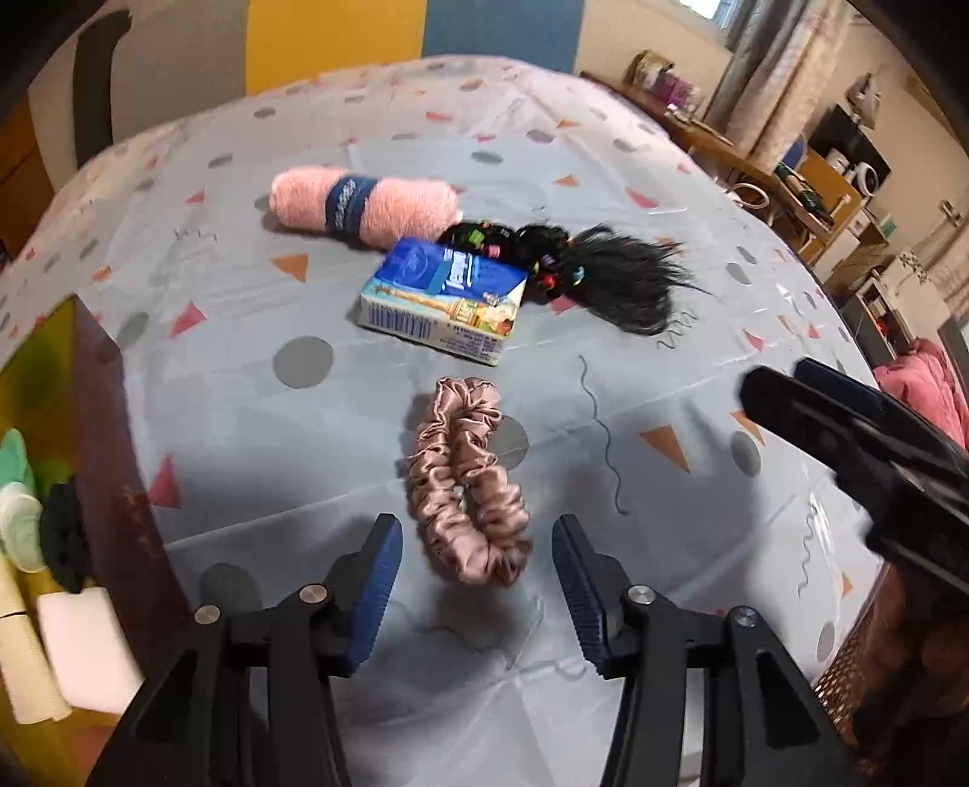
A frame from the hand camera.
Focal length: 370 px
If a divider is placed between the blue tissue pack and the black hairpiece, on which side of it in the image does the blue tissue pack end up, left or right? left
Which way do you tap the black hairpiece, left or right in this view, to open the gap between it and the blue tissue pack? right
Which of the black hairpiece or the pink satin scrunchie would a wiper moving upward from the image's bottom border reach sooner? the pink satin scrunchie
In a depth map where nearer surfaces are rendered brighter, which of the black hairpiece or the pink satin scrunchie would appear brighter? the pink satin scrunchie
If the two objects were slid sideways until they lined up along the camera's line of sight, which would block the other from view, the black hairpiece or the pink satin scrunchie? the pink satin scrunchie
